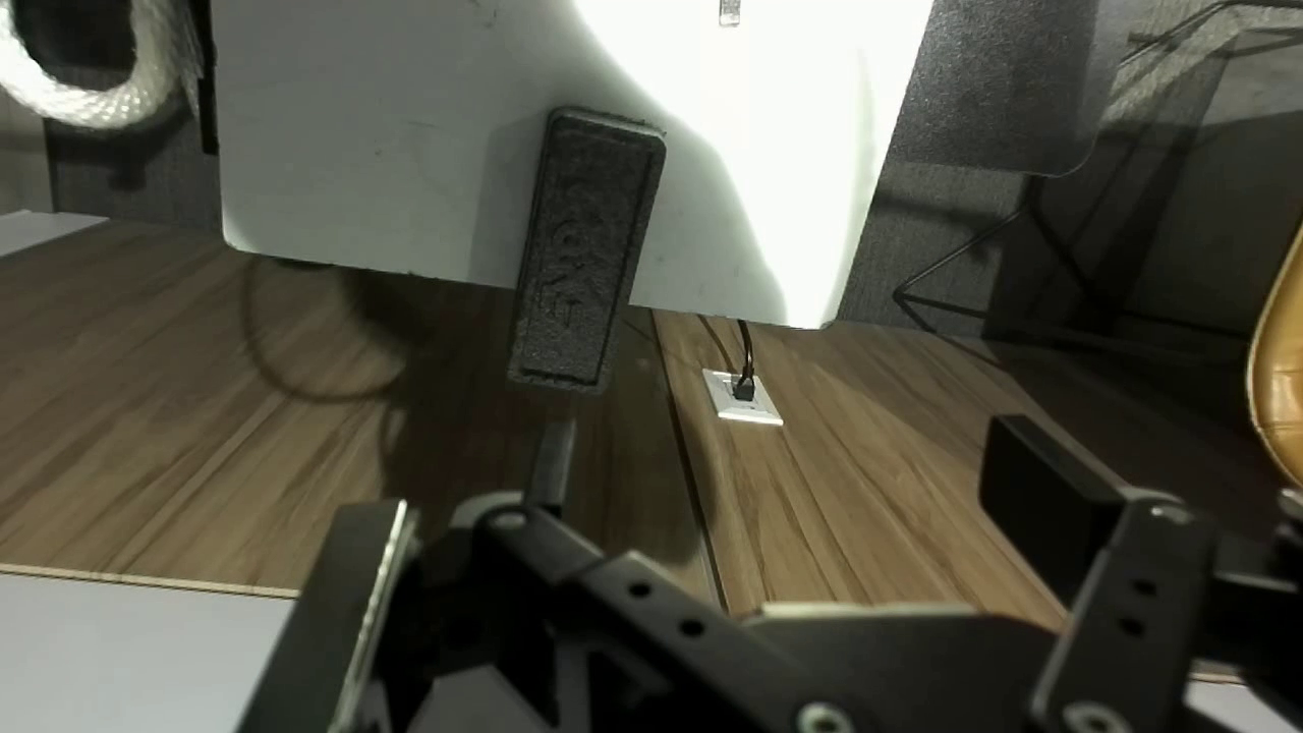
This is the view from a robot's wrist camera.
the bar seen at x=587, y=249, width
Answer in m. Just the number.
0.051
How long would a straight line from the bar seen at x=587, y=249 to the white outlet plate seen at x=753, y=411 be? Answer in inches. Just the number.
26.8
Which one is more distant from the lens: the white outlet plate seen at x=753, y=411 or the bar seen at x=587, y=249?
white outlet plate
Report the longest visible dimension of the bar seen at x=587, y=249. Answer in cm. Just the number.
13.2
